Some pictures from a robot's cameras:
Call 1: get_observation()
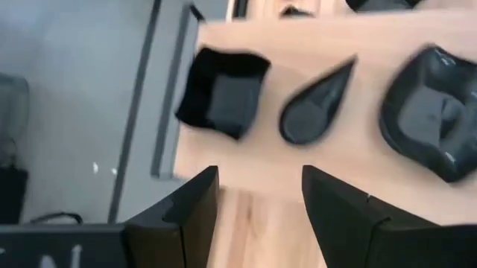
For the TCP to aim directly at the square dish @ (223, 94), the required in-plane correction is 0.029 metres left and 0.009 metres up.
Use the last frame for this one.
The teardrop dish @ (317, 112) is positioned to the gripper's right.
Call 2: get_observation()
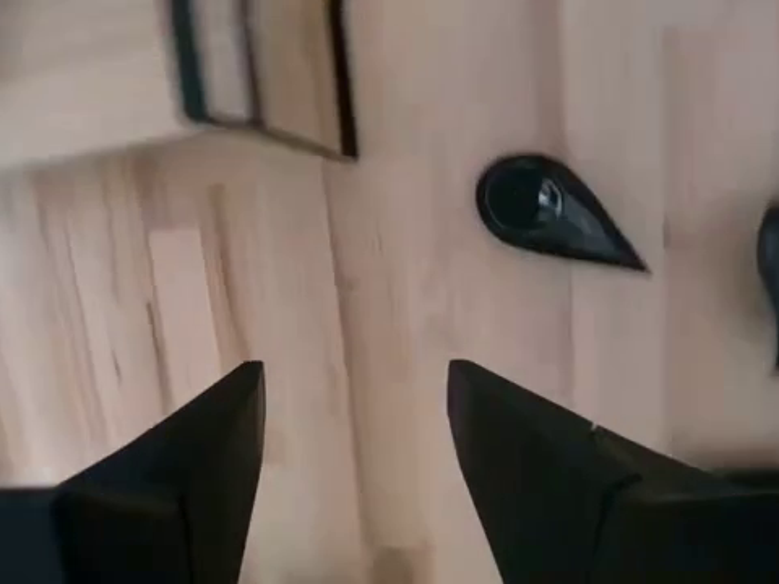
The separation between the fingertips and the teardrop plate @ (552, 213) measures 0.220 metres.
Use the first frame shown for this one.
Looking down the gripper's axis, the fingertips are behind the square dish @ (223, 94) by 0.165 metres.
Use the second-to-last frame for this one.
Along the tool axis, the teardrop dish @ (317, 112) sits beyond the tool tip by 0.130 metres.
